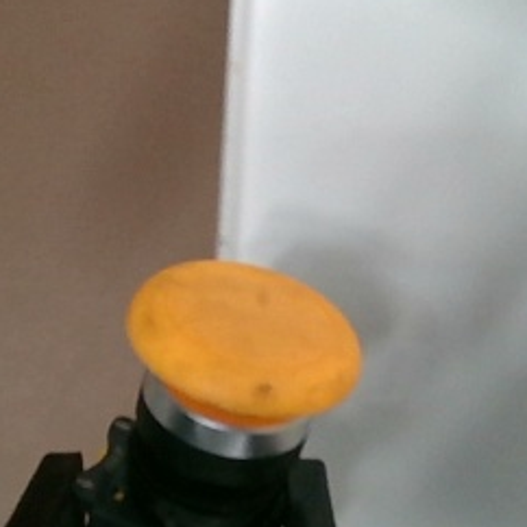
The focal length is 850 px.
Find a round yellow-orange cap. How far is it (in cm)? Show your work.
Location: (249, 349)
Endpoints: (129, 309), (356, 380)
Size in the image = sqrt((356 - 129)**2 + (380 - 309)**2) = 238 px
Physical size ~ 4.0 cm
Depth = focal length * physical size / size in the image = 850 * 4.0 / 238 = 14.3 cm
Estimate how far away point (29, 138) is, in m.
0.44
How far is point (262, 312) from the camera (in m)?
0.15
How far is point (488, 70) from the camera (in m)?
0.20
